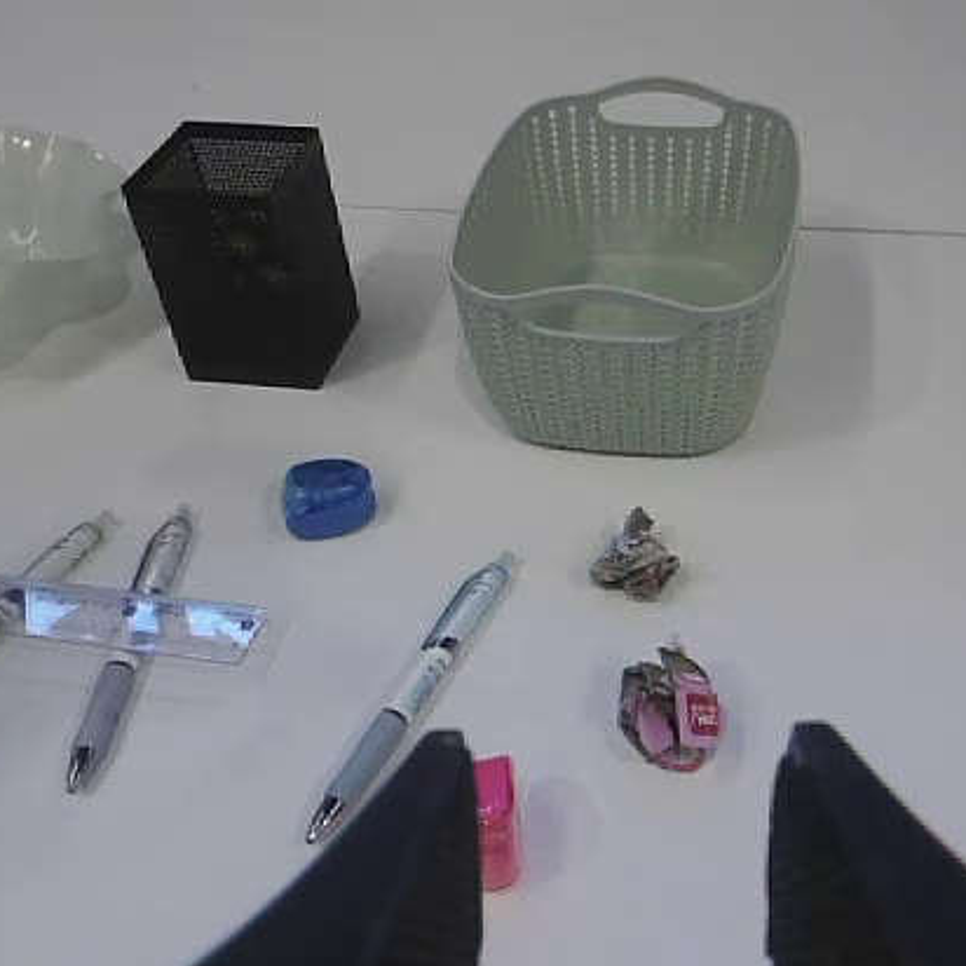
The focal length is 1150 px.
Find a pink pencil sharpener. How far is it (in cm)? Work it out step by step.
Location: (495, 772)
Edges: (495, 758), (502, 887)
Span in the image = sqrt((502 - 495)^2 + (887 - 758)^2) = 129 px
Real span: about 4.3 cm
Depth = focal length * real span / span in the image = 1150 * 4.3 / 129 = 38.3 cm
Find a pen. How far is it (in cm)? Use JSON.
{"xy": [479, 592], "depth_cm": 47.9}
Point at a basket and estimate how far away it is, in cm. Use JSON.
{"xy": [620, 259], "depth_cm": 67.9}
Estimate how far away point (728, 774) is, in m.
0.42
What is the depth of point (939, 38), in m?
0.91
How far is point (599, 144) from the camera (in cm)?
64.6
